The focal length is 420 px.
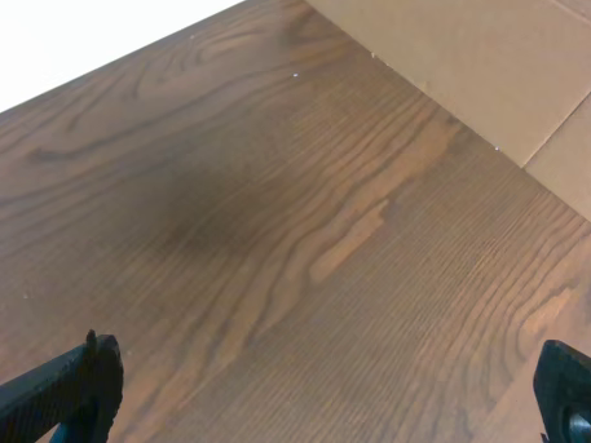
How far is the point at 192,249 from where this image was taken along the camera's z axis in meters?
0.392

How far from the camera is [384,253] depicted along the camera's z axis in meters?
0.403

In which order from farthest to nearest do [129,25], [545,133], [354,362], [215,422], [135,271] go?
1. [129,25]
2. [545,133]
3. [135,271]
4. [354,362]
5. [215,422]

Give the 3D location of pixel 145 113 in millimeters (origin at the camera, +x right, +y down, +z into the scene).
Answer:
(-160, -117, 464)

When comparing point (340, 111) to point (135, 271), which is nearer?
point (135, 271)

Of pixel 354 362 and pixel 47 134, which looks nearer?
pixel 354 362

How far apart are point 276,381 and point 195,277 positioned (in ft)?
0.376

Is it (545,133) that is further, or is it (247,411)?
(545,133)

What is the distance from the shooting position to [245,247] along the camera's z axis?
39.7cm

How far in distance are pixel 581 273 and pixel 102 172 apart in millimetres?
493

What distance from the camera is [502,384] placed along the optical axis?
35.2 centimetres

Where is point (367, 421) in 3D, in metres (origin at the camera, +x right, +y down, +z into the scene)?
(0.058, 0.160, 0.332)

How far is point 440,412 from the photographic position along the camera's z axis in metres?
0.338

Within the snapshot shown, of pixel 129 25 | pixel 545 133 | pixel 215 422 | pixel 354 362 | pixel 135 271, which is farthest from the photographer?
pixel 129 25

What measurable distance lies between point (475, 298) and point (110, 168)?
0.377 m

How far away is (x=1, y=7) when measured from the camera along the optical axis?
388 mm

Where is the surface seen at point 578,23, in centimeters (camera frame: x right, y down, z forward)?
(24.3, -17.0, 33.7)

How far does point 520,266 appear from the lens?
1.338 feet

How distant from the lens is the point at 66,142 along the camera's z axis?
0.438m

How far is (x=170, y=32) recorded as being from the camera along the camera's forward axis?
525 mm

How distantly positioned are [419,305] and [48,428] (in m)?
0.345

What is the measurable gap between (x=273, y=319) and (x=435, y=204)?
0.208 meters

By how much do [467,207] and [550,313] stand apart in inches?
5.16
